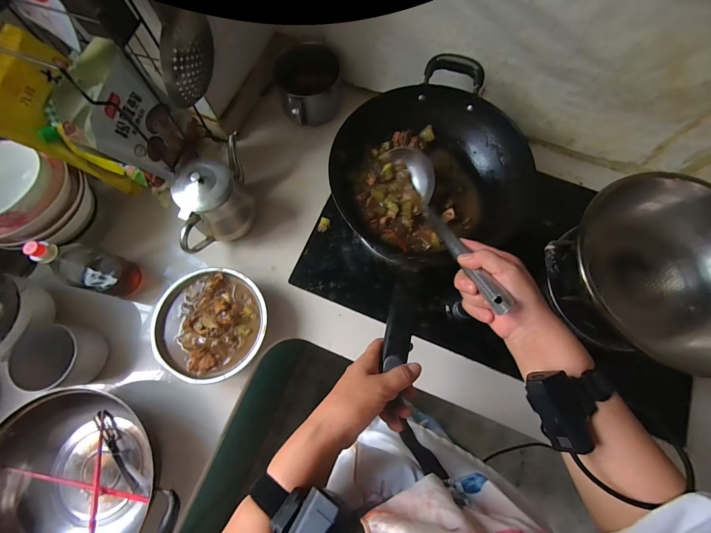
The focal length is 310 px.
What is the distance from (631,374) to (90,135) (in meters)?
0.94

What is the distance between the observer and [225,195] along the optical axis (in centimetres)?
52.2

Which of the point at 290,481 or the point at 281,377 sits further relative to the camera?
the point at 281,377

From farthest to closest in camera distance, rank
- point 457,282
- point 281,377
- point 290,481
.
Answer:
point 281,377
point 457,282
point 290,481

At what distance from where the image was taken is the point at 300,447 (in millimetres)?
288

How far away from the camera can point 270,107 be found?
2.265ft

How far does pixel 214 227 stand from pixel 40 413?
1.289ft

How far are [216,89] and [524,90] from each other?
592mm

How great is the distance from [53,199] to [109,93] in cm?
20.3

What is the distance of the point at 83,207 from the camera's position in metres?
0.54

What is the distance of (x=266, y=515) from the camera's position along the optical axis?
26.1 cm

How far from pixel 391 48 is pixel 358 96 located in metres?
0.12

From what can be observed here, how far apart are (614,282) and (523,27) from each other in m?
0.44

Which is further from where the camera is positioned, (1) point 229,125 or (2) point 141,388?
(1) point 229,125

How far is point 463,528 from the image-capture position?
21.9cm

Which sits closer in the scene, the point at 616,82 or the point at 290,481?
the point at 290,481

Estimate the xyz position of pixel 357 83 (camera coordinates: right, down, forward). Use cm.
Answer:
(0.4, -41.6, 71.0)

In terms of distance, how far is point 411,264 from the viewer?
45.3 cm

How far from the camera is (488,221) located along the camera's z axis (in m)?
0.55

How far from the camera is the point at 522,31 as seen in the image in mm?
493

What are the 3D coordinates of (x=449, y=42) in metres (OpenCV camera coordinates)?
(0.171, -0.406, 0.564)

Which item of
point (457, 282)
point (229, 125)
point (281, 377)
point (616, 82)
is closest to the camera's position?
point (457, 282)

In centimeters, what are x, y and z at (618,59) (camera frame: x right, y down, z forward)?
(40.3, -31.8, 47.8)
